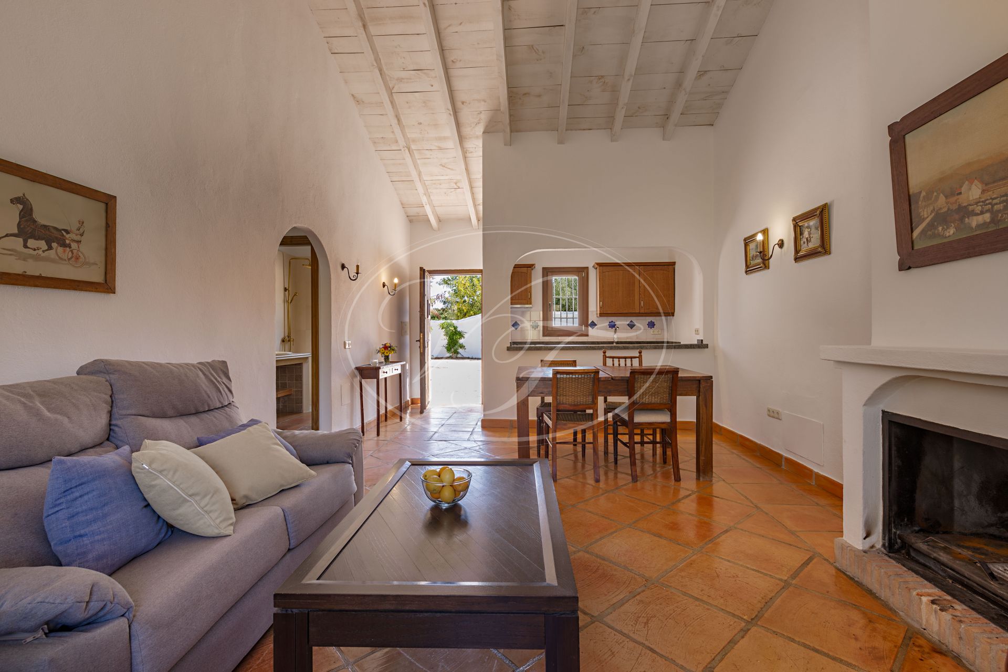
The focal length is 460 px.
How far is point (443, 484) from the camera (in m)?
1.880
